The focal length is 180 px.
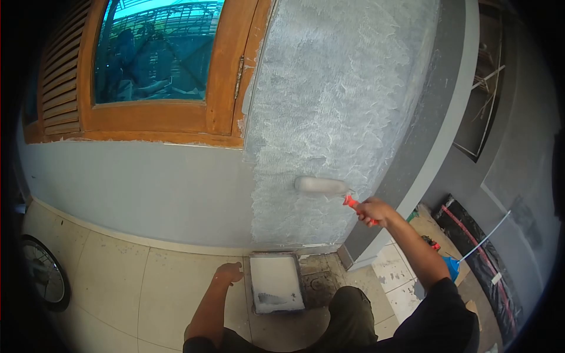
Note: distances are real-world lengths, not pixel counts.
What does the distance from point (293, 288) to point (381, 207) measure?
0.70 m

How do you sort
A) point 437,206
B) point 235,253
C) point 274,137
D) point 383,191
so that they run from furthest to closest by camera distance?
point 437,206 > point 235,253 > point 383,191 > point 274,137

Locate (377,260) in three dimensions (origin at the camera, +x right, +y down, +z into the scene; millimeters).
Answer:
(652, 641, 1129)

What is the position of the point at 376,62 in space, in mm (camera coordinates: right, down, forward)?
(302, -392, 491)

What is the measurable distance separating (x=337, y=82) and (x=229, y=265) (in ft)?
2.33

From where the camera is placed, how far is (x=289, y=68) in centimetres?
47.3

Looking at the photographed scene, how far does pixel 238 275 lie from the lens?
0.52m

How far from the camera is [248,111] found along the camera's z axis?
53.5 centimetres

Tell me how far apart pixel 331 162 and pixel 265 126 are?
0.30m

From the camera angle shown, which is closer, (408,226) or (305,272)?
(408,226)

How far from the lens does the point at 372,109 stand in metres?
0.60

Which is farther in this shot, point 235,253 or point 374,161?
point 235,253

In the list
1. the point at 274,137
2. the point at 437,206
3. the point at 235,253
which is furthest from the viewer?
the point at 437,206

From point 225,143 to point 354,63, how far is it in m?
0.51

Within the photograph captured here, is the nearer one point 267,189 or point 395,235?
point 395,235

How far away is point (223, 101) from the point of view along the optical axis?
495 mm

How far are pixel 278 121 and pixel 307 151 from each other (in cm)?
15.8

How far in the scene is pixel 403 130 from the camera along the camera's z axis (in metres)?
0.68

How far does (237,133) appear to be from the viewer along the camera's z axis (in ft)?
1.84

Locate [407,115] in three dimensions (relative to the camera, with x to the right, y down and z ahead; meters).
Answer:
(0.513, -0.259, 0.640)

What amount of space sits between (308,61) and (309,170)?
40.5cm

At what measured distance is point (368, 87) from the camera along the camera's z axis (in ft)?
1.80

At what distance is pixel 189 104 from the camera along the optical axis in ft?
1.52
